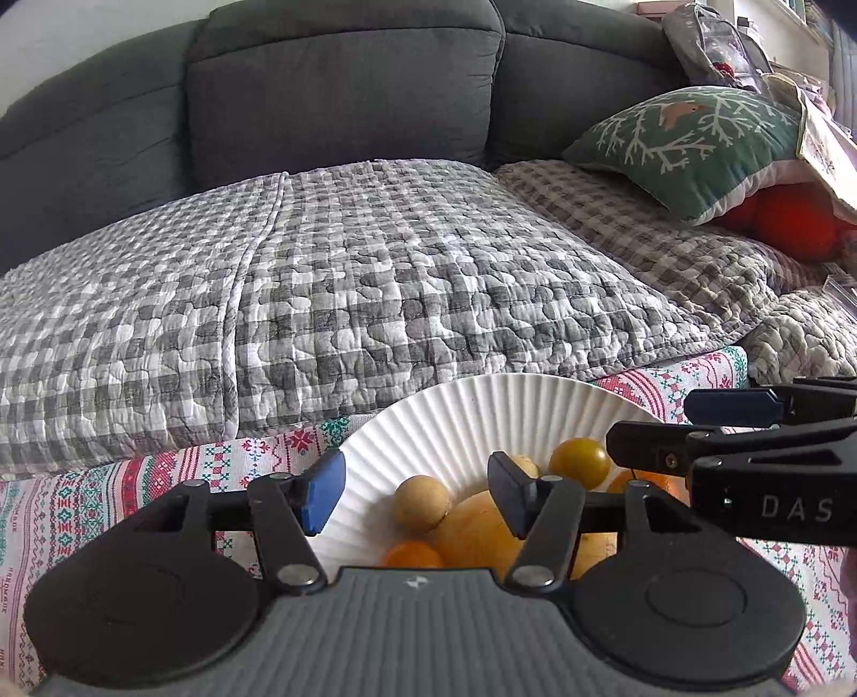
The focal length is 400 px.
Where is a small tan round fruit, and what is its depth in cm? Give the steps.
Pixel: (421, 503)
Edges: (398, 487), (441, 521)
Apparent size = √((441 - 398)² + (521 - 487)²) = 55 px
Actual size ≈ 2.6 cm
Distance from the camera = focal length × actual size / apparent size = 400 × 2.6 / 55 = 18.9 cm
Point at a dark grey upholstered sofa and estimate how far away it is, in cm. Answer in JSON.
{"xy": [343, 91], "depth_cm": 55.4}
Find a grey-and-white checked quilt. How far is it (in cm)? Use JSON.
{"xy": [332, 279], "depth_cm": 29.2}
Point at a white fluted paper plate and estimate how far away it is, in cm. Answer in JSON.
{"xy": [460, 413], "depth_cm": 22.3}
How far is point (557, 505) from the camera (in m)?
0.09
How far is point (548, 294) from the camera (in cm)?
28.3
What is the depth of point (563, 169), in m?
0.60
